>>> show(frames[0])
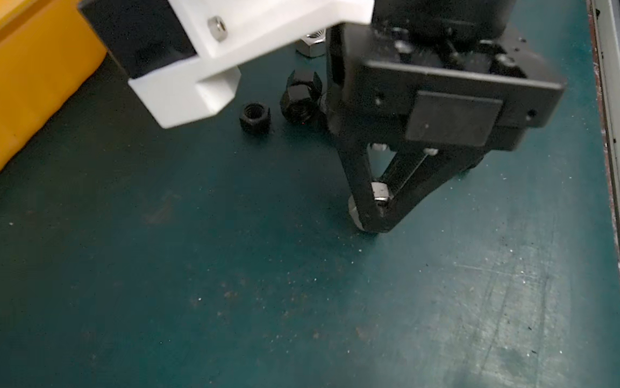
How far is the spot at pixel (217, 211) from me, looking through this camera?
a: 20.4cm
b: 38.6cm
a: 20.4cm
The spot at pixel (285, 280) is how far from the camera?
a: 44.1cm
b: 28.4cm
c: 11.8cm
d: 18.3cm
d: 18.3cm
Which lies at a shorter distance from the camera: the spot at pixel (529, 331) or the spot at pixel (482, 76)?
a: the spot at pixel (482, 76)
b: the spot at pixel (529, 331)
a: the spot at pixel (482, 76)
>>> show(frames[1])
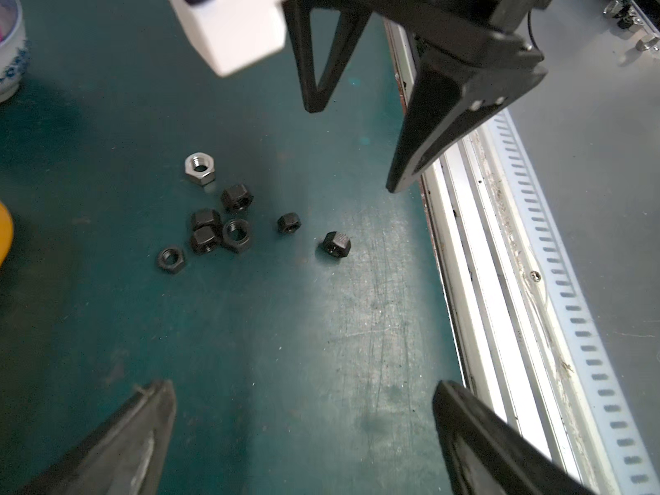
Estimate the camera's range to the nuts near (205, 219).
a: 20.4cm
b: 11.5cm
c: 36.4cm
a: 20.4cm
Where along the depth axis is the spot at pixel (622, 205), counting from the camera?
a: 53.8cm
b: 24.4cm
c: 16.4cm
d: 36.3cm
d: 36.3cm
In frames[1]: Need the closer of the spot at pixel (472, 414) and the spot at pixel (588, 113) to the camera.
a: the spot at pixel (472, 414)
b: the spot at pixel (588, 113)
a: the spot at pixel (472, 414)
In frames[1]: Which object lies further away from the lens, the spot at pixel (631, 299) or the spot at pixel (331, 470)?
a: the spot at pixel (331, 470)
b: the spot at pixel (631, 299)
b: the spot at pixel (631, 299)
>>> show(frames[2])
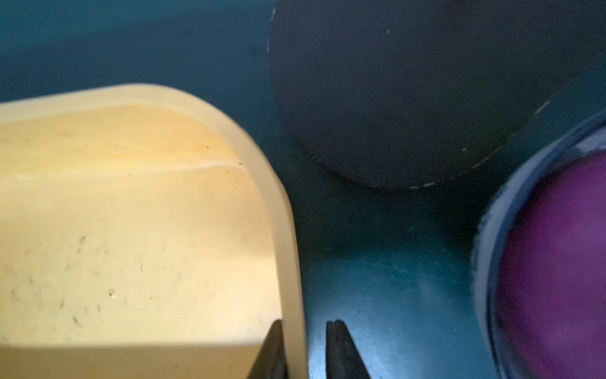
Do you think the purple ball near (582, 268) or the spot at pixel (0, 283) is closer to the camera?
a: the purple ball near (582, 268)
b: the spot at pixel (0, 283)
a: the purple ball near (582, 268)
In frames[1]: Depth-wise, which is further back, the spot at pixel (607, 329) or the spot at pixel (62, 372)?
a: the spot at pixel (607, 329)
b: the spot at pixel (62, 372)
a: the spot at pixel (607, 329)
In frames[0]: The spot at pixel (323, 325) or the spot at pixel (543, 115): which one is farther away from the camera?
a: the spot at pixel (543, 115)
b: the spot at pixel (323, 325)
b: the spot at pixel (323, 325)
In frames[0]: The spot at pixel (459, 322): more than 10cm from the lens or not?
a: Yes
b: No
a: Yes
